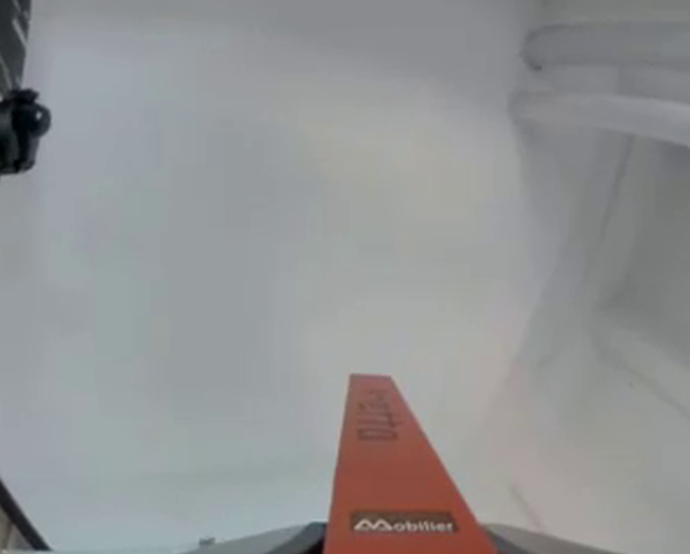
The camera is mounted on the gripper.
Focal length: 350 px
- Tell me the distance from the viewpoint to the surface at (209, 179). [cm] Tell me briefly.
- Relative to the camera, the surface at (209, 179) sits at a depth of 93.7 cm.
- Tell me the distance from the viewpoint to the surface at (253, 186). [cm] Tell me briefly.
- Relative to the camera, the surface at (253, 186) sits at a depth of 98.1 cm.
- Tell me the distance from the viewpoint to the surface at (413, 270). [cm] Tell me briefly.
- Relative to the camera, the surface at (413, 270) sits at a depth of 123.5 cm.
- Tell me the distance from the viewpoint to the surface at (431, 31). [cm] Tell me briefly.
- Relative to the camera, the surface at (431, 31) sits at a depth of 97.3 cm.
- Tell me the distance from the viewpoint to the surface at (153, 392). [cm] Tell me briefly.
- Relative to the camera, the surface at (153, 392) sits at a depth of 107.6 cm.
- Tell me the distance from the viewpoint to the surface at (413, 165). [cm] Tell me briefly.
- Relative to the camera, the surface at (413, 165) sits at a depth of 110.4 cm.
